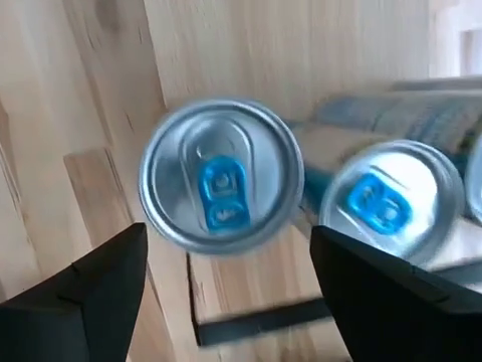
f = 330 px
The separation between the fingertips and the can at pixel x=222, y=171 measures 0.9 inches.
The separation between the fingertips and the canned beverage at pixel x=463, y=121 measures 3.7 inches.
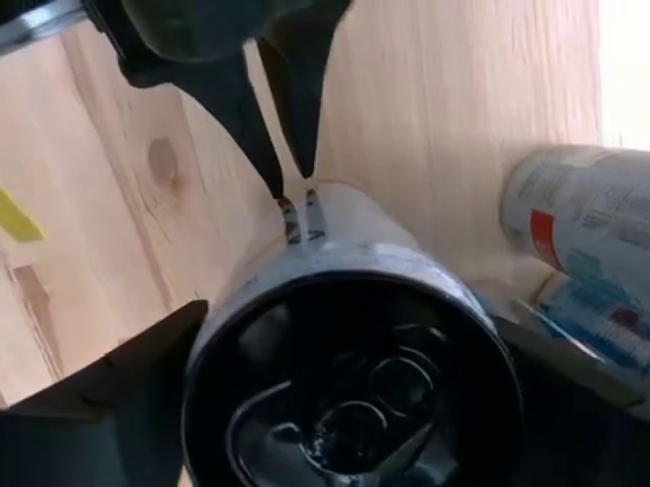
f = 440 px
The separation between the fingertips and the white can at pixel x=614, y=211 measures 4.1 inches.
